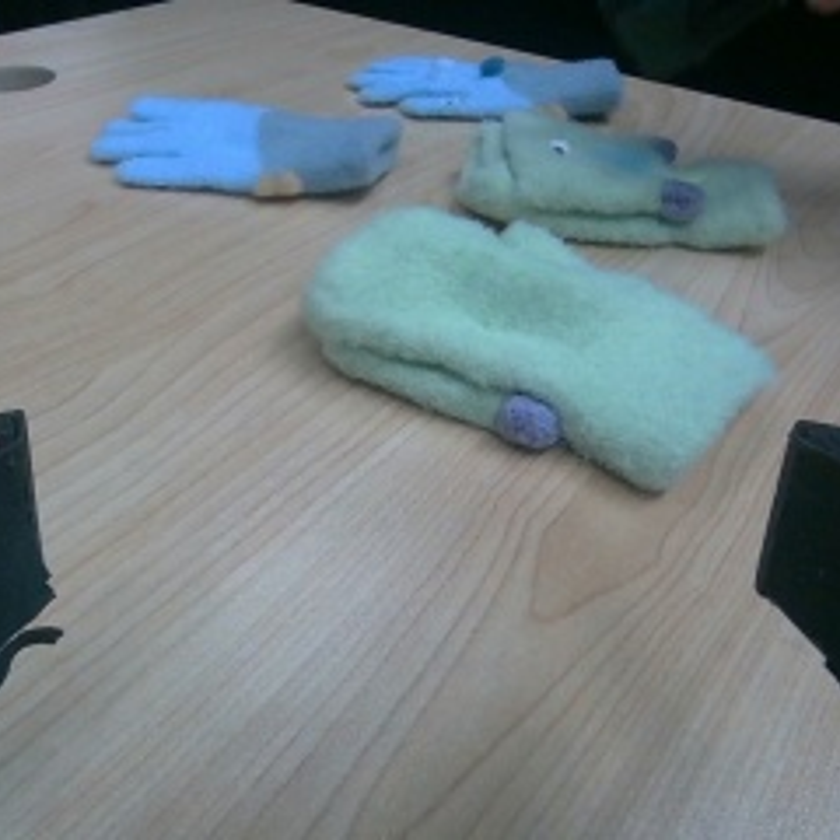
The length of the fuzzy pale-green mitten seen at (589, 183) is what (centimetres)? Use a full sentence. The actual length of the fuzzy pale-green mitten seen at (589, 183) is close to 11.5 centimetres.
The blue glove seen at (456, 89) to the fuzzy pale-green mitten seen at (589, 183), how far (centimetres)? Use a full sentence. Taking depth into account, the blue glove seen at (456, 89) and the fuzzy pale-green mitten seen at (589, 183) are 14.8 centimetres apart.
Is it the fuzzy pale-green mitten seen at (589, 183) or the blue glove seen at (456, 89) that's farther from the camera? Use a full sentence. When the fuzzy pale-green mitten seen at (589, 183) and the blue glove seen at (456, 89) are compared by camera distance, the farther is the blue glove.
